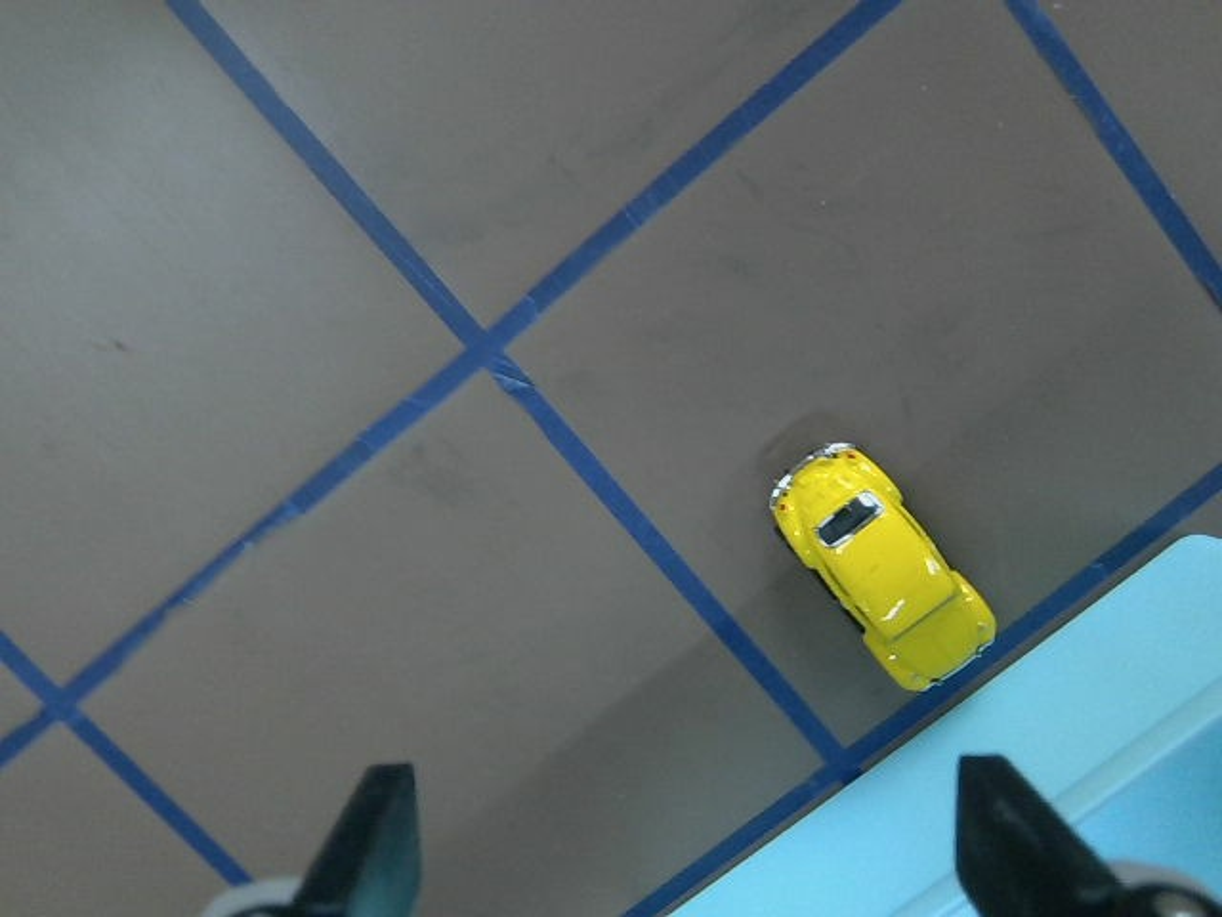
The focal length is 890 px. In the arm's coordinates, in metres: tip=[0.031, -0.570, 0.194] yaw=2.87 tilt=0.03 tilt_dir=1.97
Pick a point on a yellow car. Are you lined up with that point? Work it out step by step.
Yellow car: pixel (923, 619)
Spot straight below the gripper: (635, 529)
Error right in the picture ≈ 0.109 m
Error up in the picture ≈ -0.031 m
Picture right, in the arm's axes = (cos(yaw), sin(yaw)) = (cos(2.87), sin(2.87)) = (-0.963, 0.268)
Picture up, in the arm's axes = (-sin(yaw), cos(yaw)) = (-0.268, -0.963)
Move = error right × picture right + error up × picture up = 0.109 × (-0.963, 0.268) + (-0.031) × (-0.268, -0.963) = (-0.097, 0.059) m
New position = tip + move = (0.031, -0.570) + (-0.097, 0.059) = (-0.066, -0.511) m
Distance to move = √((-0.097)² + 0.059²) = 0.114 m
Lined up (within 0.02 m)? 0.114 ≥ 0.02, so no
